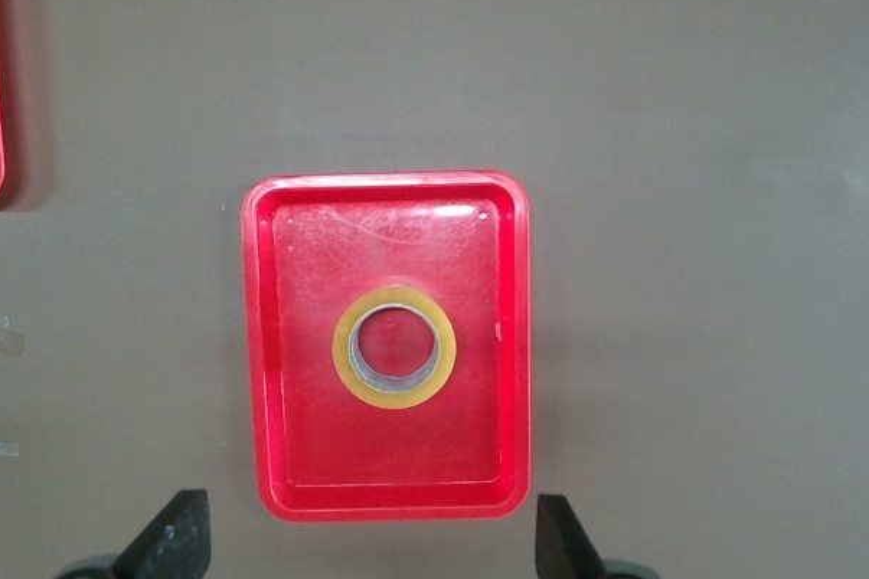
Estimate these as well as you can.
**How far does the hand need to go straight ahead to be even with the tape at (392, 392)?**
0.340 metres

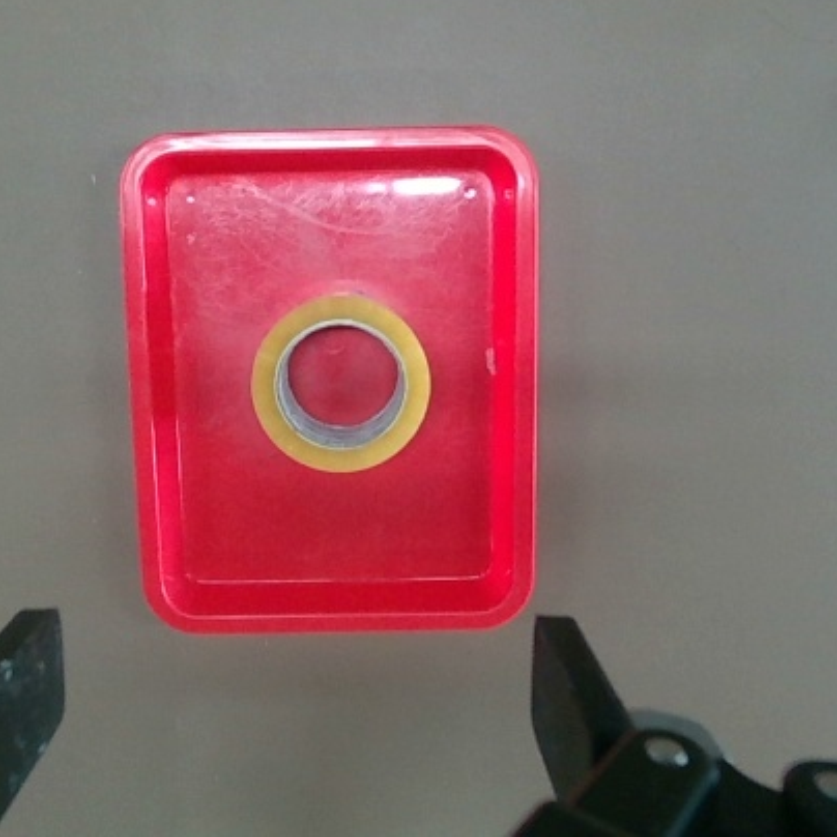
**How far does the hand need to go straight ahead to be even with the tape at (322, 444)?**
0.340 metres

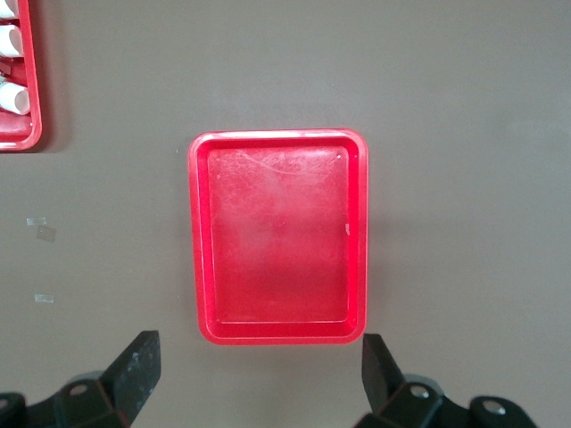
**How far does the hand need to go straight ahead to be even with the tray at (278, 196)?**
0.389 metres

